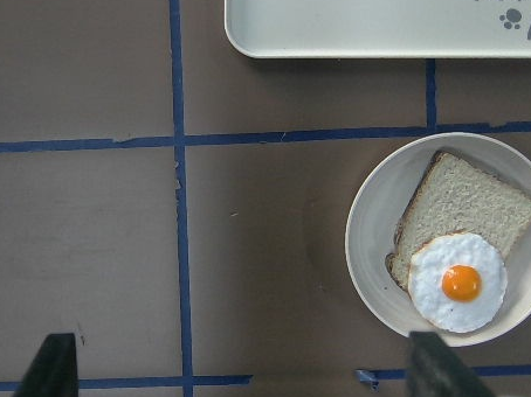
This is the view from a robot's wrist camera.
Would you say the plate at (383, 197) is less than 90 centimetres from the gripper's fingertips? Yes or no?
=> Yes.
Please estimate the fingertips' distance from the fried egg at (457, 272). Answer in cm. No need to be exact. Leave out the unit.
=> 40
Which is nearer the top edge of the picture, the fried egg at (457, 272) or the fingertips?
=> The fried egg at (457, 272).
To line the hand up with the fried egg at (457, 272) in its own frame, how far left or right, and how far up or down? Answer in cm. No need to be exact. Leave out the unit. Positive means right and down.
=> (22, 9)
